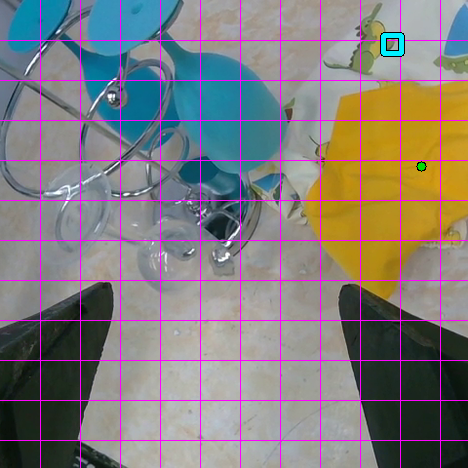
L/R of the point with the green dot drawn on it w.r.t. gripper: right
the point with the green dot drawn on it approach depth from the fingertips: 19.7 centimeters
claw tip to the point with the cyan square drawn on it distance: 35.6 centimeters
